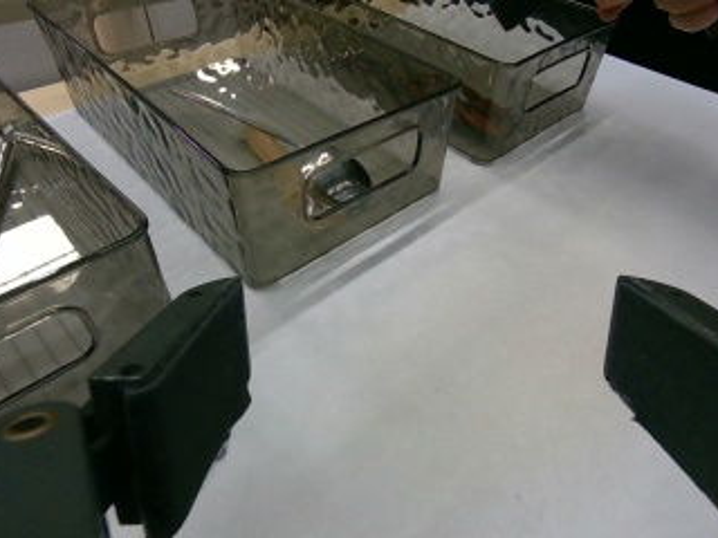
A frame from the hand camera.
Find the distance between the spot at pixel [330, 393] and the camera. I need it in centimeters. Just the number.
22.1
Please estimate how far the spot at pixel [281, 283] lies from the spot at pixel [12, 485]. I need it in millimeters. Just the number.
214
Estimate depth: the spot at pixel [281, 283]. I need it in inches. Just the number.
10.5
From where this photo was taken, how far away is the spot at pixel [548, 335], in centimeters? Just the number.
24.6
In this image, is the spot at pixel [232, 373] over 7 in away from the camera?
no
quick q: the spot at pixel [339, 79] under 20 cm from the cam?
no
